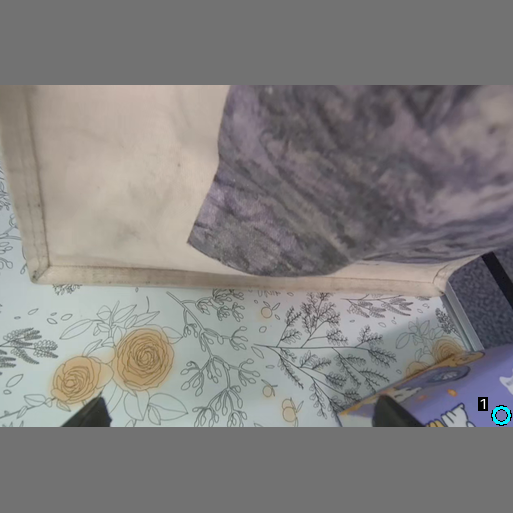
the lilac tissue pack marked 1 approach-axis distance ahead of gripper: 39mm
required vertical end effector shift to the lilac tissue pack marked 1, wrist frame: 57mm down
